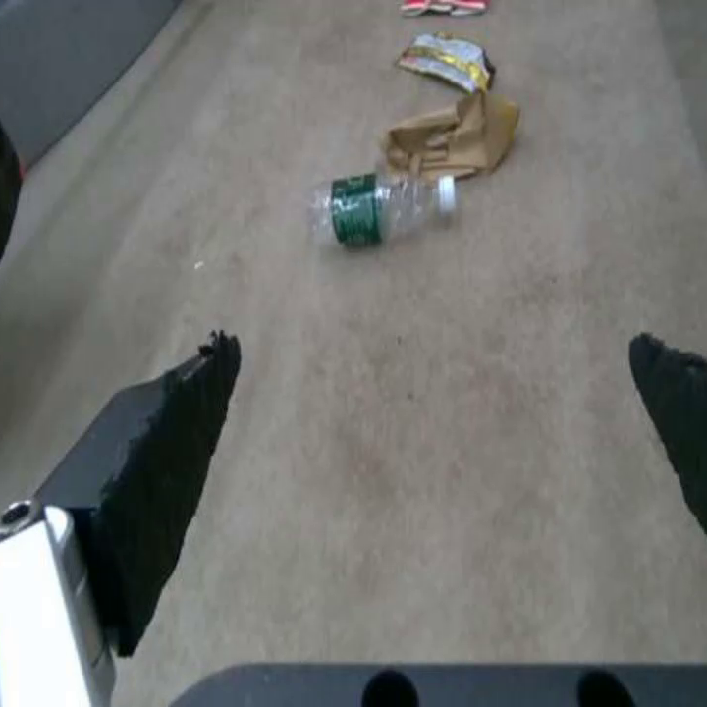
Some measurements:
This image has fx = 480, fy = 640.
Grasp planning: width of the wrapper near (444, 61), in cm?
6.7 centimetres.

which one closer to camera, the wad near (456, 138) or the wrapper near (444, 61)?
The wad.

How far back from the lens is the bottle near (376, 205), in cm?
55.1 centimetres.

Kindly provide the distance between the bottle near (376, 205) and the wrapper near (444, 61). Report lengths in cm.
31.8 centimetres.

